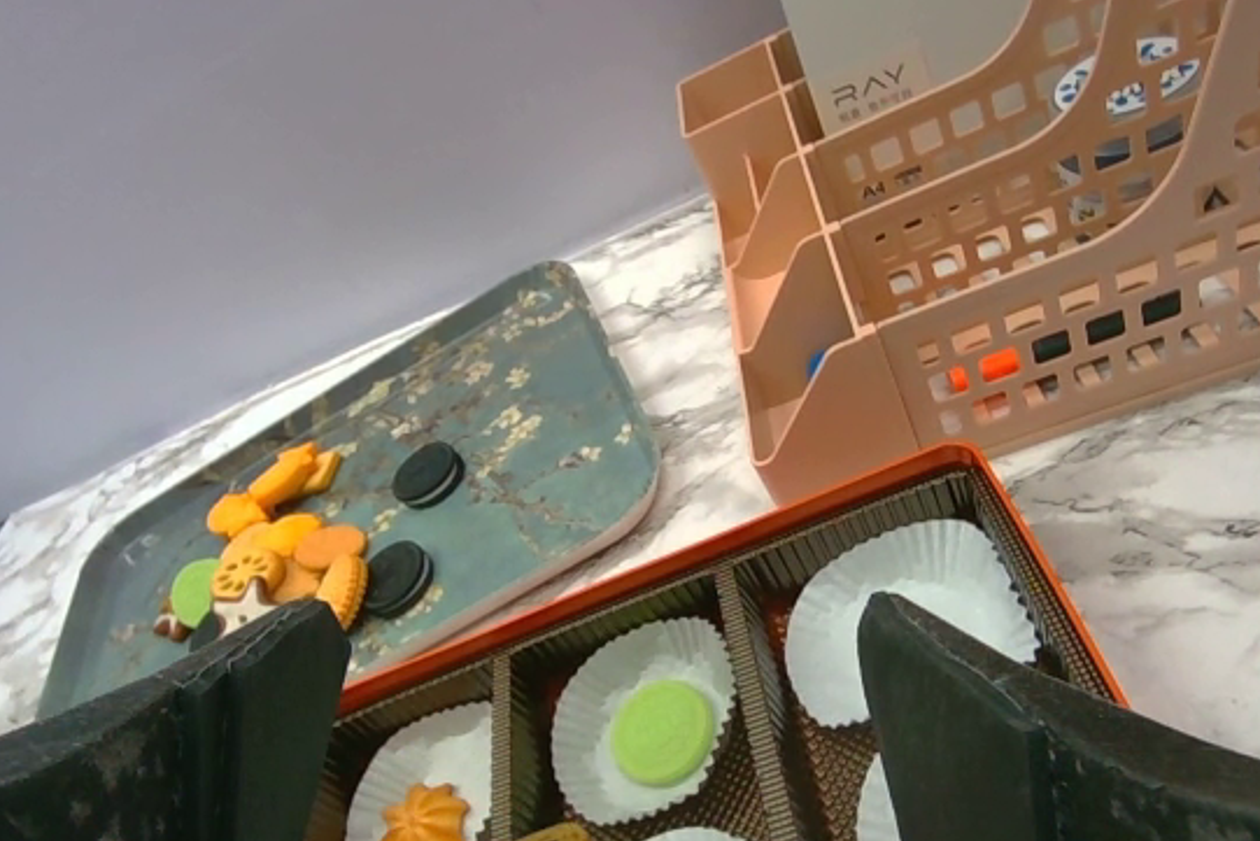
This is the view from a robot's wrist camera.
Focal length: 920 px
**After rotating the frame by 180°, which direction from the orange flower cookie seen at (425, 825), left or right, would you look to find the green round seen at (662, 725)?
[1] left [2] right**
1

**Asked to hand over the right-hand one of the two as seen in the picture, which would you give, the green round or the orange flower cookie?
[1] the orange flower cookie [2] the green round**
2

